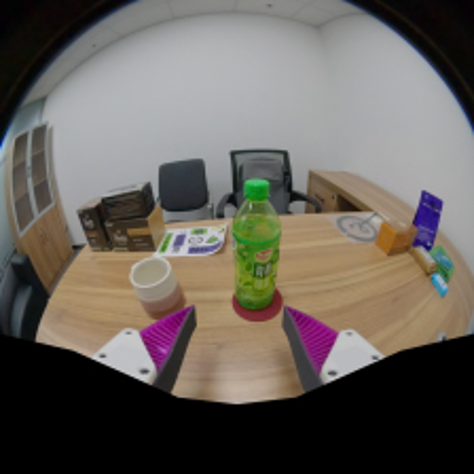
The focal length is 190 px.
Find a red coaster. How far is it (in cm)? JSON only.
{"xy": [261, 314], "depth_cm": 28.3}
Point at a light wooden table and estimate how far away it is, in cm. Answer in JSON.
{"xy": [360, 265], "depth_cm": 36.3}
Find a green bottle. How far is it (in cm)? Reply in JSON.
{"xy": [257, 250], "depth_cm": 22.1}
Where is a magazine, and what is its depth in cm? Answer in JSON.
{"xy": [191, 240], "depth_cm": 49.2}
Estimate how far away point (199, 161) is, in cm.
128.3
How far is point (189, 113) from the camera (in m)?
1.253
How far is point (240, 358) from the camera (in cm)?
21.9
